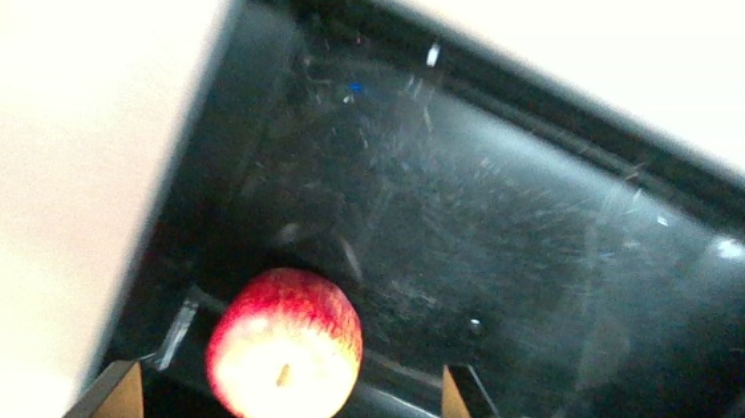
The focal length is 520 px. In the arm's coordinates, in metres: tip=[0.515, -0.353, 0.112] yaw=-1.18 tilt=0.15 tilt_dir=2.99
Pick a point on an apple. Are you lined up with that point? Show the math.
Apple: pixel (286, 349)
Going straight down, the gripper lands at: (312, 306)
Offset right in the image ≈ -0.011 m
Offset up in the image ≈ -0.015 m
Image right, in the arm's axes = (cos(yaw), sin(yaw)) = (cos(-1.18), sin(-1.18)) = (0.381, -0.925)
Image up, in the arm's axes = (-sin(yaw), cos(yaw)) = (0.925, 0.381)
Move = offset right × image right + offset up × image up = -0.011 × (0.381, -0.925) + (-0.015) × (0.925, 0.381) = (-0.018, 0.004) m
Goal = tip + move = (0.515, -0.353) + (-0.018, 0.004) = (0.497, -0.349) m
Length of the move = √((-0.018)² + 0.004²) = 0.018 m
Lined up (within 0.02 m)? 0.018 < 0.02, so yes
